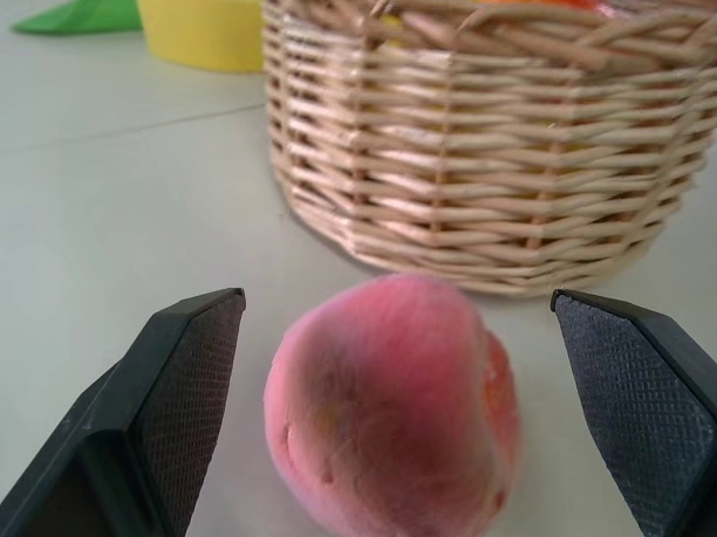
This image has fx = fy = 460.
Point [458, 142] is how far from the camera?
(A) 31.9 cm (B) 14.9 cm
B
Point [383, 432] is how far from the camera?
(A) 9.0 cm (B) 12.8 cm
A
Point [360, 417] is how far from the camera?
(A) 13.2 cm (B) 9.2 cm
B
Point [623, 69] is how far from the camera?
(A) 20.1 cm (B) 8.9 cm (C) 13.3 cm (D) 5.9 cm
C
Point [403, 309] is how far from the camera?
(A) 3.6 cm (B) 10.4 cm (C) 5.1 cm (D) 7.3 cm
B
